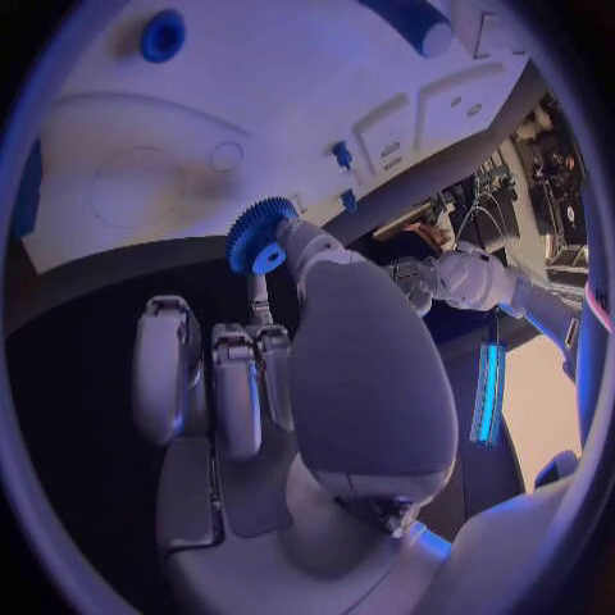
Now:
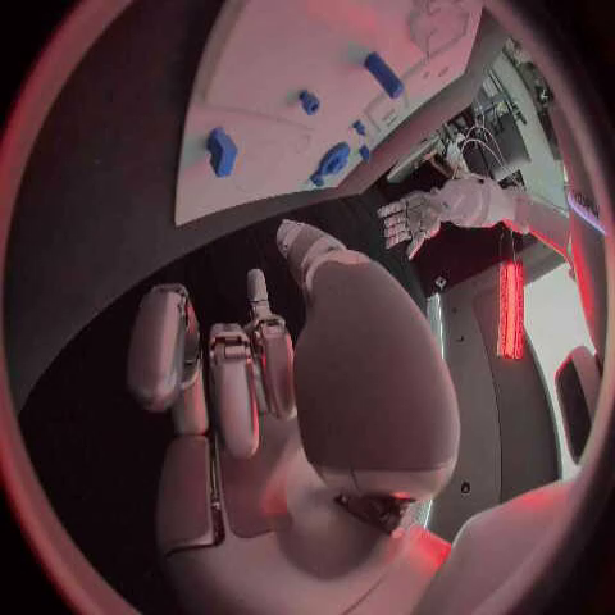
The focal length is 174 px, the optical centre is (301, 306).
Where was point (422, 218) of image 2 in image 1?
[411, 291]
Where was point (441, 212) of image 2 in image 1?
[435, 287]
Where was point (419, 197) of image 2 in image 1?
[411, 266]
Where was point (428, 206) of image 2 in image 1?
[420, 279]
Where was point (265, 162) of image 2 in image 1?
[165, 178]
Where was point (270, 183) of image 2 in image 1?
[189, 215]
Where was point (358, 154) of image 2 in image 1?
[340, 200]
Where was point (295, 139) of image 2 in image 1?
[218, 142]
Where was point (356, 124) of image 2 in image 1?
[339, 149]
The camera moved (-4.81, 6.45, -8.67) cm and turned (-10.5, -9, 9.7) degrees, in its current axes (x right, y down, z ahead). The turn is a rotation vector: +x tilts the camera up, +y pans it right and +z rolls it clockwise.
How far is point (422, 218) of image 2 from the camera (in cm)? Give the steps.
Same point in image 1: (411, 291)
Lens distortion: too large to triangulate
Depth by eye ≈ 33.5 cm
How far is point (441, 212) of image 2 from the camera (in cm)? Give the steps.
Same point in image 1: (435, 287)
Lens distortion: too large to triangulate
Depth by eye ≈ 30.8 cm
